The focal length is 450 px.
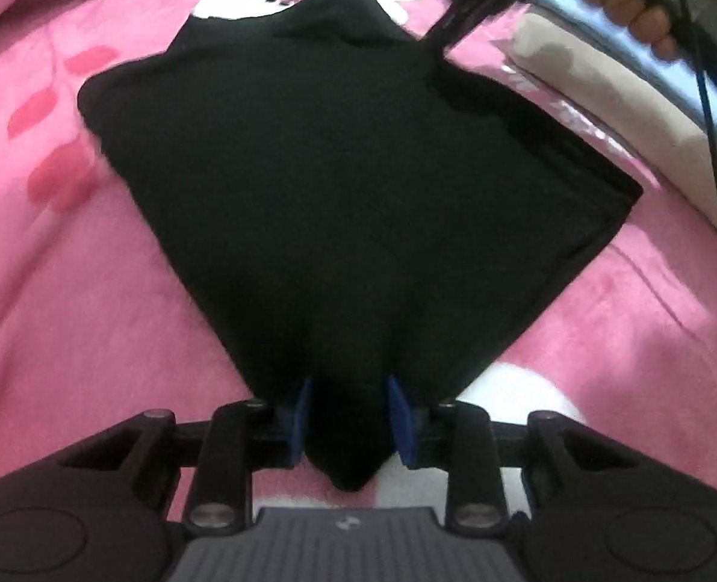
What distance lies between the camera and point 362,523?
0.059 metres

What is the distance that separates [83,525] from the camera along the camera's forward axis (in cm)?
4.9

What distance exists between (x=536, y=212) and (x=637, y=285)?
0.203 ft

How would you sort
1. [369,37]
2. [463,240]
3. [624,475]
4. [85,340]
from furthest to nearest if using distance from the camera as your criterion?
[369,37] → [463,240] → [85,340] → [624,475]

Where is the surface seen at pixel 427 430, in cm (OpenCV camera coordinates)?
(1.7, 3.3, 10.3)

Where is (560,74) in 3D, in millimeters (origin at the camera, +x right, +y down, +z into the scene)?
(132, -139, 245)

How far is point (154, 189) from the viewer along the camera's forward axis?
0.588 feet

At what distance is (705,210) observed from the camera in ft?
0.681

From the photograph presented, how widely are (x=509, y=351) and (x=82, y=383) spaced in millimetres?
157

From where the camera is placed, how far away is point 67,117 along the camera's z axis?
0.197m

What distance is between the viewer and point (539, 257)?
0.594ft

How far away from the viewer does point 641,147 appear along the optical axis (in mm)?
230

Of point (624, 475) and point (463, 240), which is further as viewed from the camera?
point (463, 240)

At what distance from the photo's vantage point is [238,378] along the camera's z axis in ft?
0.475

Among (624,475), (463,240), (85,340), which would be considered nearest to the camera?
(624,475)

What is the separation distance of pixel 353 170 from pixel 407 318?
0.072 m

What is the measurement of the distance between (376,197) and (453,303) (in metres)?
0.056

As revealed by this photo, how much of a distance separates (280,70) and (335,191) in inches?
3.64

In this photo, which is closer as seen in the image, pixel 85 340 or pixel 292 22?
pixel 85 340

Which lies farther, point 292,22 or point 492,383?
point 292,22

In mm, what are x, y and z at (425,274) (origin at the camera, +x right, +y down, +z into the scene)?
(25, -6, 170)

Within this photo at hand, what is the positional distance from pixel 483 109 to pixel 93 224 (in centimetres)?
20.5

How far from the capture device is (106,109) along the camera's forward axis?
201mm
